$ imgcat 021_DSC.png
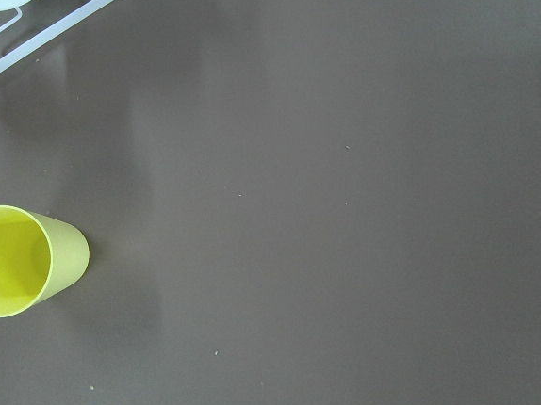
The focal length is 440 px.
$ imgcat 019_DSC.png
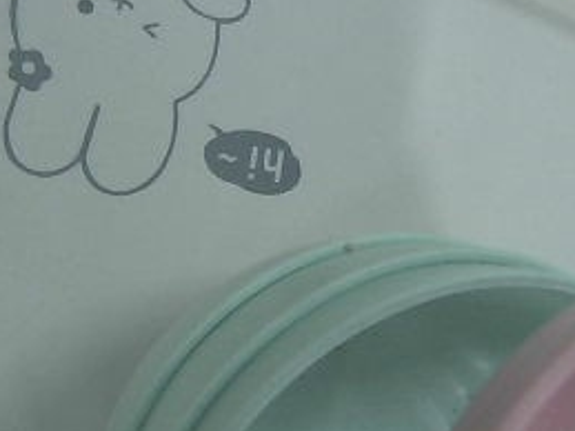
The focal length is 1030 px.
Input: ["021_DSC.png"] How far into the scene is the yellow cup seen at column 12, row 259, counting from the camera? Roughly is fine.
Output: approximately 14 inches
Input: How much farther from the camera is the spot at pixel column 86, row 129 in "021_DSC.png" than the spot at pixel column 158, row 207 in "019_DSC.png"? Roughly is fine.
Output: 4 inches
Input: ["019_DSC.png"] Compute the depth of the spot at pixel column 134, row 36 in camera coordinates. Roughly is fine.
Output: approximately 10 inches
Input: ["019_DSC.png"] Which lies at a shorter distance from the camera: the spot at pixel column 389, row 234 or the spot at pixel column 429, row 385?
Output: the spot at pixel column 429, row 385
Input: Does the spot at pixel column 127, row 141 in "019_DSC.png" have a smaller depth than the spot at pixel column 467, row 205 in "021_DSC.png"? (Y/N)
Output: Y
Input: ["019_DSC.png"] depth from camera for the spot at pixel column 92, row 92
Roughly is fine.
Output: approximately 10 inches
